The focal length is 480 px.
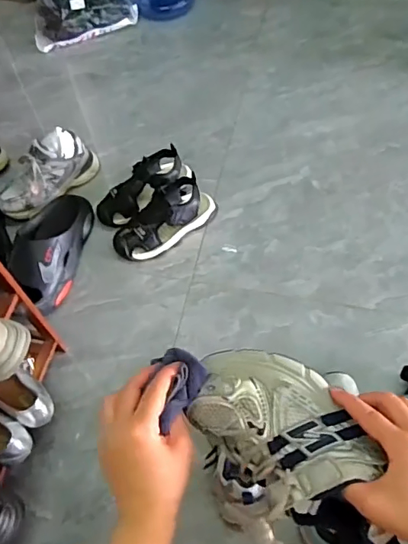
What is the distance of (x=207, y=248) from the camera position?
3.397ft

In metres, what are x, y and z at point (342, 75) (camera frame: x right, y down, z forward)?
(0.359, -0.508, 1.233)

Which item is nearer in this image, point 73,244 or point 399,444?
point 399,444

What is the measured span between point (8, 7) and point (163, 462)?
162.9 cm

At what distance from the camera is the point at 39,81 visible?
4.442ft

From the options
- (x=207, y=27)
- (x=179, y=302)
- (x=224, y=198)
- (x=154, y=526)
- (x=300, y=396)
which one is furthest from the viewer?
(x=207, y=27)

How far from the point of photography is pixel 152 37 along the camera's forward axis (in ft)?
4.561

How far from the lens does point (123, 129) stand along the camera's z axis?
1.222 m

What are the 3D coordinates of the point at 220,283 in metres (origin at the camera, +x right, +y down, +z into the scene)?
(0.034, 0.025, 1.012)

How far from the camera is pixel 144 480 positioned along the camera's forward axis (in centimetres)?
37.5

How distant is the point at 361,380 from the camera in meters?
0.845

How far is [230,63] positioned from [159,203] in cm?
52.6

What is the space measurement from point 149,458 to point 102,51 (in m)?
1.291

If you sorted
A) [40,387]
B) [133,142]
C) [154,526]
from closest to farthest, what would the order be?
[154,526]
[40,387]
[133,142]

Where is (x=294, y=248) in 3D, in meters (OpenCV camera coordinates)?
(0.194, -0.050, 1.024)

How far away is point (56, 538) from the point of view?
78.7 cm

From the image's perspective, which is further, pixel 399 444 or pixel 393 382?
pixel 393 382

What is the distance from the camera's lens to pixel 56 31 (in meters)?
1.370

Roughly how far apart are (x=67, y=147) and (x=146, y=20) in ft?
2.084

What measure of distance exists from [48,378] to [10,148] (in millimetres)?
640

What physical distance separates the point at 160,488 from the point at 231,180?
849 mm

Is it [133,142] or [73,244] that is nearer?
[73,244]

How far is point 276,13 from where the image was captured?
144.7 cm
